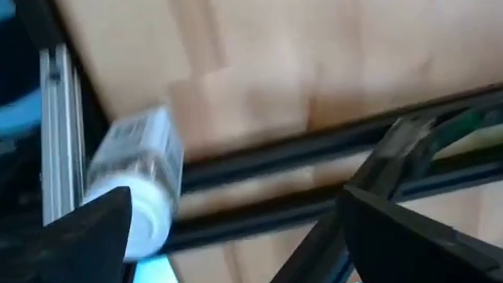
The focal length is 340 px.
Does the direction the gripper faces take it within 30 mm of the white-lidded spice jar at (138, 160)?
no
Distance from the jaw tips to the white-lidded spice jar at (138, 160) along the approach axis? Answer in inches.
~3.0 in
